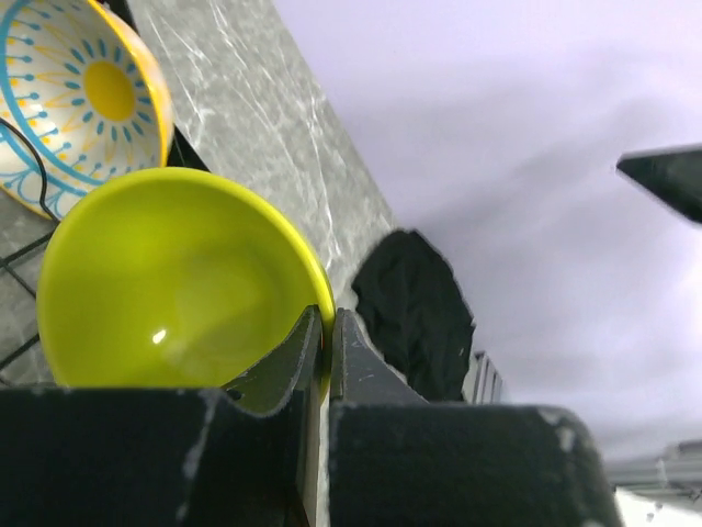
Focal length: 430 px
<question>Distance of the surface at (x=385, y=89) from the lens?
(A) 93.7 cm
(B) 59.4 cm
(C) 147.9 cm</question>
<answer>(B) 59.4 cm</answer>
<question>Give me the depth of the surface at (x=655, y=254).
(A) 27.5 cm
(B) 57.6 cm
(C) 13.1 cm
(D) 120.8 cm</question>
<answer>(B) 57.6 cm</answer>
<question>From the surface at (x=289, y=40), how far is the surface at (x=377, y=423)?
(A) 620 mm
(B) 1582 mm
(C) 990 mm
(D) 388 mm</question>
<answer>(A) 620 mm</answer>
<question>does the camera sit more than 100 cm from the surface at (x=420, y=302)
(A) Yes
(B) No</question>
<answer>(B) No</answer>
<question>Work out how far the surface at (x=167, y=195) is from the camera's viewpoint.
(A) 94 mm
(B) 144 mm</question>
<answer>(B) 144 mm</answer>
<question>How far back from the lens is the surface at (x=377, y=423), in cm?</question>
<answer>3.2 cm</answer>
